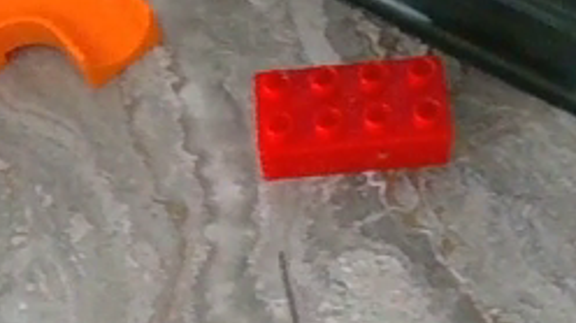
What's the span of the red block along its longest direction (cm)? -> 6.2 centimeters.
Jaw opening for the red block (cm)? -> 3.4 centimeters.
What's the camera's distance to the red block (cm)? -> 29.1 centimeters.
